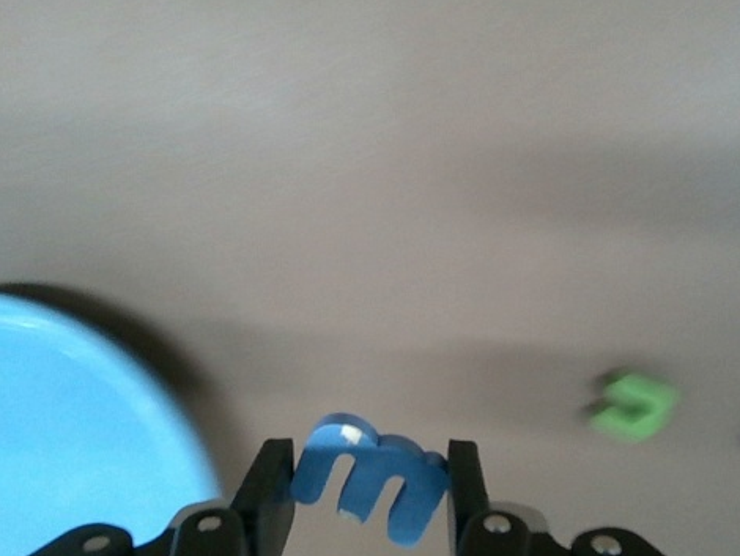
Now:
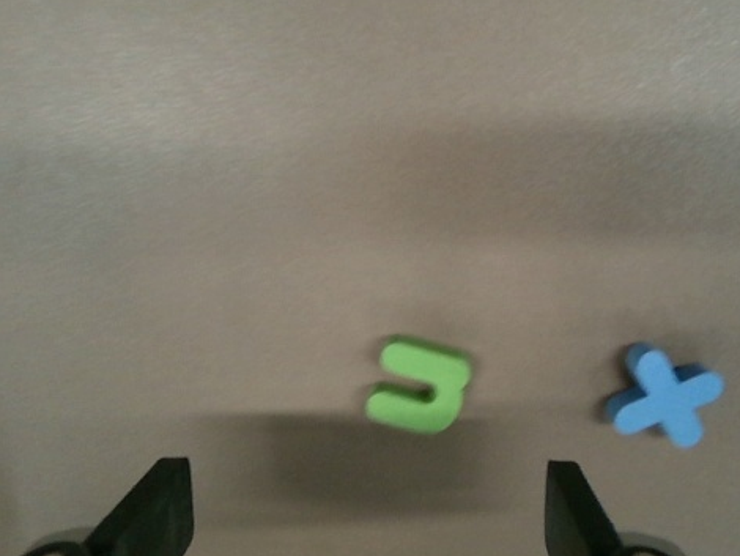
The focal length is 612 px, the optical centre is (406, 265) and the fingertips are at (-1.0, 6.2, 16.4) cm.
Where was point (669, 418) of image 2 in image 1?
out of view
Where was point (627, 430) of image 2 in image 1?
out of view
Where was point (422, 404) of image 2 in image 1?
[629, 422]
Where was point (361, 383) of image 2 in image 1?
[587, 401]
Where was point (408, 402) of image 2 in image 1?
[619, 421]
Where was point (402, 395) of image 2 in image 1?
[616, 415]
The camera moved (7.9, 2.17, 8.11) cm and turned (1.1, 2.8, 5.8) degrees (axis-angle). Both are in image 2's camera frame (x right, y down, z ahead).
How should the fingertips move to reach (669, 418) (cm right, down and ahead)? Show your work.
Match in image 1: out of view, so can't triangulate
Estimated depth: about 16.2 cm
Right of the camera = (x - centre x) * depth / focal length = (669 - 406) * 16.2 / 612 = 7.0 cm
Down from the camera = (y - centre y) * depth / focal length = (418 - 265) * 16.2 / 612 = 4.0 cm
From the fingertips = (right, down, depth) - fingertips = (7.0, 4.0, 16.2) - (-1.0, 6.2, 16.4) = (8.0, -2.2, -0.2) cm
If I closed now, would that point be between the fingertips? no
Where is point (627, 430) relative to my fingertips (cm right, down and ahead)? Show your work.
Match in image 1: out of view, so can't triangulate
Estimated depth: about 16.3 cm
Right of the camera = (x - centre x) * depth / focal length = (627 - 406) * 16.3 / 612 = 5.9 cm
Down from the camera = (y - centre y) * depth / focal length = (430 - 265) * 16.3 / 612 = 4.4 cm
From the fingertips = (right, down, depth) - fingertips = (5.9, 4.4, 16.3) - (-1.0, 6.2, 16.4) = (6.9, -1.8, -0.1) cm
If I closed now, would that point be between the fingertips? no
